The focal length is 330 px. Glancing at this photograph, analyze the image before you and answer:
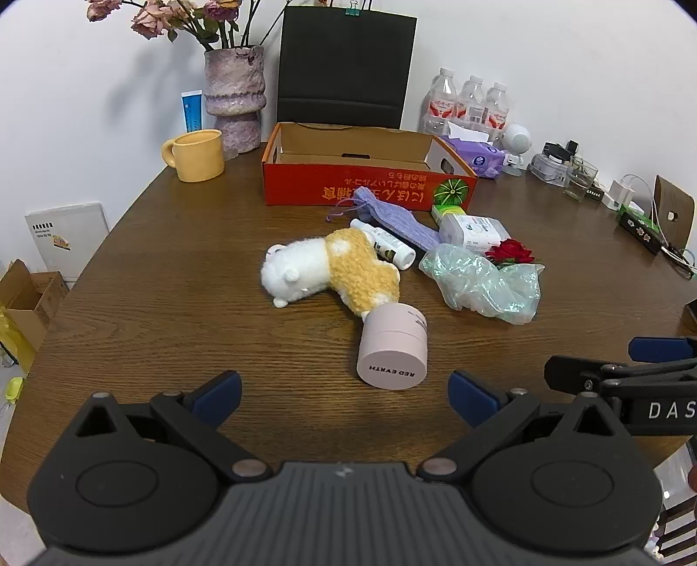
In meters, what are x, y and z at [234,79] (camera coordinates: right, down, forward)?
(-0.212, -0.410, 0.499)

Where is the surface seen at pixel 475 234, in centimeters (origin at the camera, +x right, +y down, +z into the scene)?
(16.1, -7.2, 37.6)

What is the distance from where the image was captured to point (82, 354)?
244mm

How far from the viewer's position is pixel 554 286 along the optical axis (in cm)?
39.0

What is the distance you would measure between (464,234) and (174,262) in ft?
1.16

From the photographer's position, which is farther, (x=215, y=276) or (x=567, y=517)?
(x=215, y=276)

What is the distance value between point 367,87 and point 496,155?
0.31 m

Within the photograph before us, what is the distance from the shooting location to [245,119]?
58.3 cm

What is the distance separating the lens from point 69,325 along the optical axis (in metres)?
0.27

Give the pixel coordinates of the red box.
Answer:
(349, 187)

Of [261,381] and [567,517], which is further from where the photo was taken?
[261,381]

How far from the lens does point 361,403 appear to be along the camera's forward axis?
25.1cm

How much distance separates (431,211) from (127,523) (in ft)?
1.70

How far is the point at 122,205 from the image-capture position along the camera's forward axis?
0.78 metres

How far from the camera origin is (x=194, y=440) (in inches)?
2.61

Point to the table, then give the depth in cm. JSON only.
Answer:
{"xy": [174, 270], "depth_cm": 34.6}

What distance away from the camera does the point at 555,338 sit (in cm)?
31.8

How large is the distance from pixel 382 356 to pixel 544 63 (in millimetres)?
868

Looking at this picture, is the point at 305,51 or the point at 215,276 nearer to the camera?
the point at 215,276
